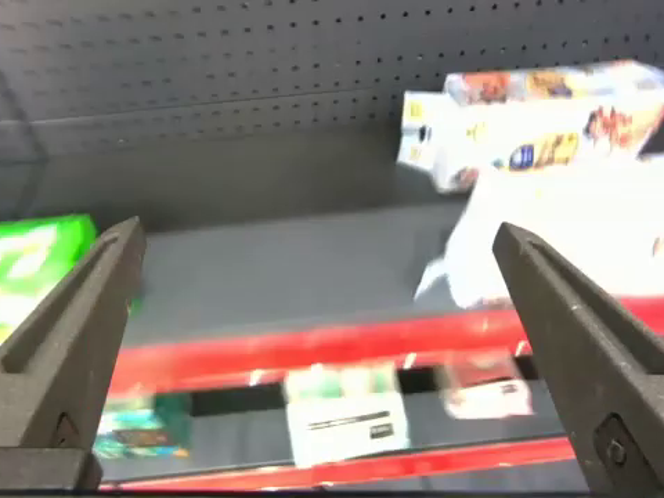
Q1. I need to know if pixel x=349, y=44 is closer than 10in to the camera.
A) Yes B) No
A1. B)

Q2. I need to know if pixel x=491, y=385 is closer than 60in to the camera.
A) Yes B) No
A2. A)

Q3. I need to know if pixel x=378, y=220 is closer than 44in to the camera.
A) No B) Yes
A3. B)

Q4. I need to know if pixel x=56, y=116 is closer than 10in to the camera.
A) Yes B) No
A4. B)

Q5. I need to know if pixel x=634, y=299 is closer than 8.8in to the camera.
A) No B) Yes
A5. A)

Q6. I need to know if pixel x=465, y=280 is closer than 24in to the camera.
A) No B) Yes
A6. B)

